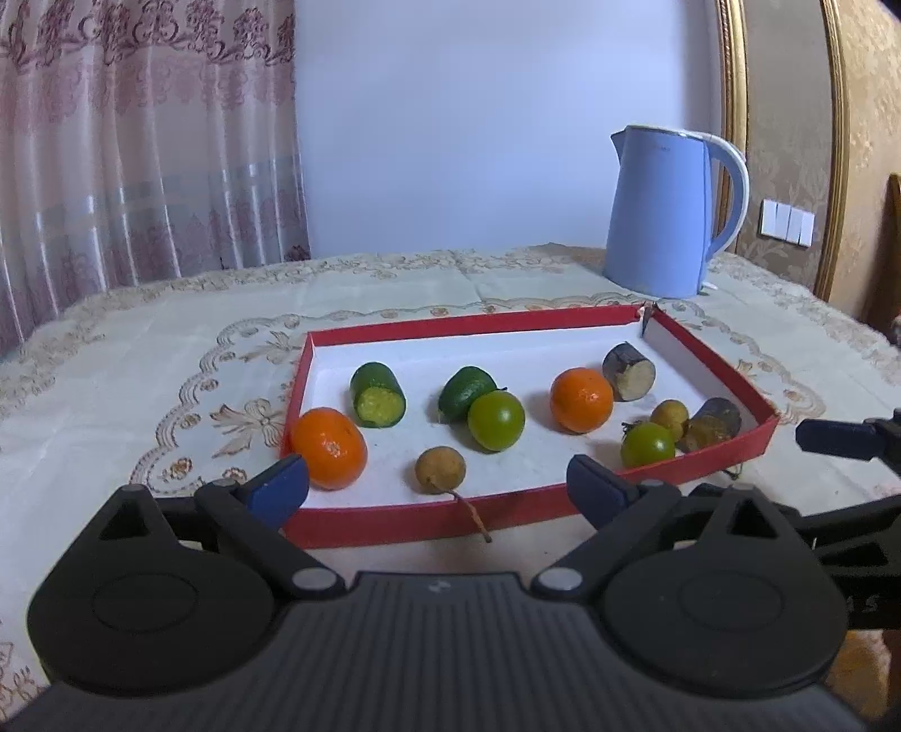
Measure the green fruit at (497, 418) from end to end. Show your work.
Physical size ≈ 3.5 cm
Edges: (476, 440), (517, 399)
Apparent size = √((517 − 476)² + (440 − 399)²) = 58 px
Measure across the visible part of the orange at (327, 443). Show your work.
Physical size ≈ 4.5 cm
Edges: (308, 410), (351, 483)
Apparent size = √((351 − 308)² + (483 − 410)²) = 85 px
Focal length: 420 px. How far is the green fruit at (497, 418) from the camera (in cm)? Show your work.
Distance = focal length × physical size / apparent size = 420 × 3.5 / 58 = 25.3 cm
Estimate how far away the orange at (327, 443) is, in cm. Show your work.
Distance = focal length × physical size / apparent size = 420 × 4.5 / 85 = 22.2 cm
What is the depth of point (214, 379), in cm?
32.9
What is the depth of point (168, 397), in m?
0.302
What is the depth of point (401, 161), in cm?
112.3
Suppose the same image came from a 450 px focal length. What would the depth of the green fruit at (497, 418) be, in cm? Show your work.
Distance = focal length × physical size / apparent size = 450 × 3.5 / 58 = 27.2 cm
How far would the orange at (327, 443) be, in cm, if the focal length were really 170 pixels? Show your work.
Distance = focal length × physical size / apparent size = 170 × 4.5 / 85 = 9.0 cm
